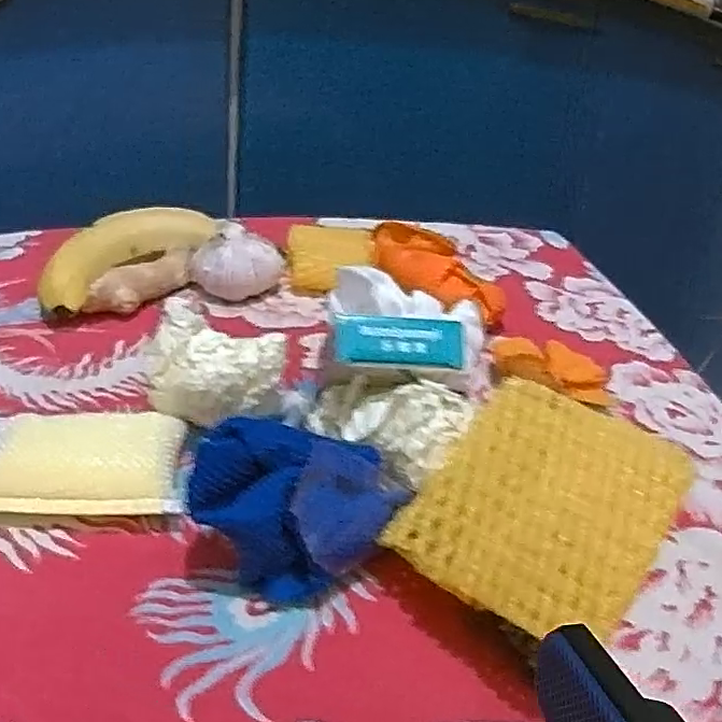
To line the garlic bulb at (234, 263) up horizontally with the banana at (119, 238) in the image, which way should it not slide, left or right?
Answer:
Right.
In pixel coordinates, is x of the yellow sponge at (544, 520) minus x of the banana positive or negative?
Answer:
Positive.
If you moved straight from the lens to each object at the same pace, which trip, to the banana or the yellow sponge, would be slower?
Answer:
The banana.
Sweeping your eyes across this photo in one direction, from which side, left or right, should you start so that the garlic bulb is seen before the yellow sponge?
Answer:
Left.
